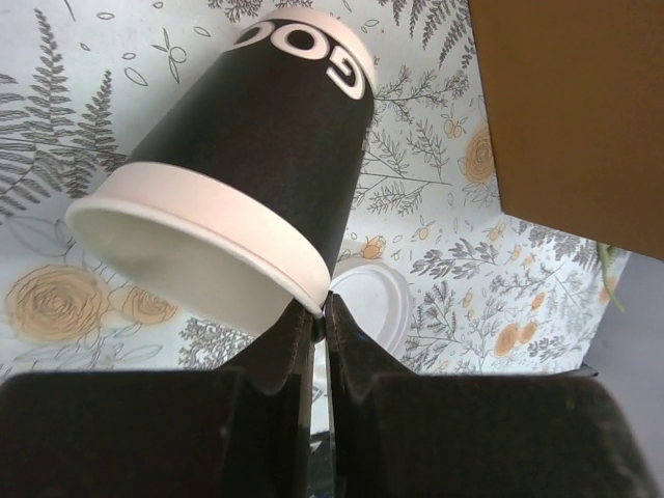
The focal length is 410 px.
Checking point (x=583, y=335) against point (x=114, y=20), the one with less depth is point (x=114, y=20).
The distance from the camera to point (x=441, y=80) is 262 mm.
The estimated depth of point (x=412, y=104) from the camera is 256 mm.
Comparing point (x=202, y=386) with point (x=497, y=370), the nearer to the camera is point (x=202, y=386).
Seen from the camera, point (x=600, y=172) lies at a depth of 256 mm.
